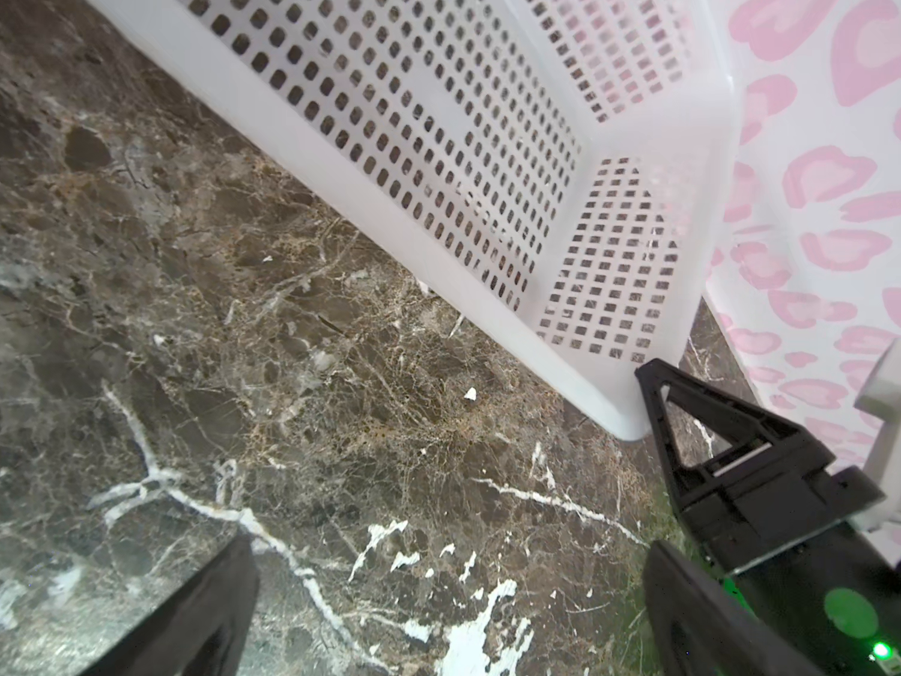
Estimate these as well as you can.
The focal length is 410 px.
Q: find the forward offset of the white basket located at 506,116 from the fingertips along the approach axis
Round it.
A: Around 10 inches
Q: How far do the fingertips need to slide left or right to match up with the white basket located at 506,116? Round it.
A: Right: 2 inches
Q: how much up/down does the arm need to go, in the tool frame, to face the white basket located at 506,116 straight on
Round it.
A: Up: 3 inches
